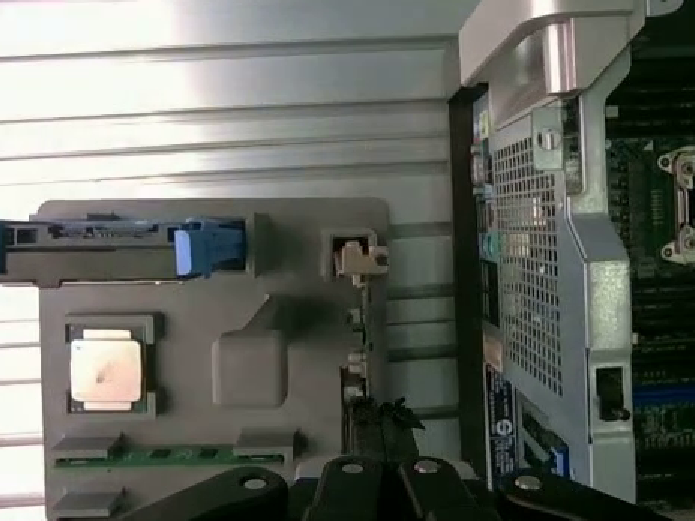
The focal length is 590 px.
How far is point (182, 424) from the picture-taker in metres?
0.378

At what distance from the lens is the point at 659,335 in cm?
36.5

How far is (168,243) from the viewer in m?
0.222

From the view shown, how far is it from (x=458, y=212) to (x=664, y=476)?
21.3 cm

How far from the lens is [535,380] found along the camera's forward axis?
27.6 cm

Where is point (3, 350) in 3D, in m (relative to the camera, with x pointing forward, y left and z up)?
(0.380, 0.221, -0.058)

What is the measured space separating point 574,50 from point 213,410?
29.2 centimetres

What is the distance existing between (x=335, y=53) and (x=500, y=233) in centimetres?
15.8

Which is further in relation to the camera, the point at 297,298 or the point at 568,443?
the point at 297,298

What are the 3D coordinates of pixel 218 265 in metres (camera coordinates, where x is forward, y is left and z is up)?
(0.282, 0.061, -0.002)

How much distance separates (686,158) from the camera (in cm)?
35.7

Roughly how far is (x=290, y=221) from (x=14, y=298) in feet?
0.602

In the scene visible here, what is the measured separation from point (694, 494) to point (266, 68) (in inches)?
15.05

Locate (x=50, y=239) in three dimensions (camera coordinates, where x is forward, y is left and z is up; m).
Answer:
(0.221, 0.111, 0.008)

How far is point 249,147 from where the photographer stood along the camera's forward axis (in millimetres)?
375

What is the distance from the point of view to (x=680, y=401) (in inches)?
14.53

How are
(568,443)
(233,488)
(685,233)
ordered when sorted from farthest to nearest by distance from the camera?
(685,233)
(568,443)
(233,488)

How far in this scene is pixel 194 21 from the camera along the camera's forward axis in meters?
0.369

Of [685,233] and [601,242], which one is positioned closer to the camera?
[601,242]

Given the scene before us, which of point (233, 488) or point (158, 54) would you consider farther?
point (158, 54)

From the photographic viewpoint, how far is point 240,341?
0.236m

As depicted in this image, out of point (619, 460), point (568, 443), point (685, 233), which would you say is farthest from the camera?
point (685, 233)

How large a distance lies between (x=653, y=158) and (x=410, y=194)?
151mm
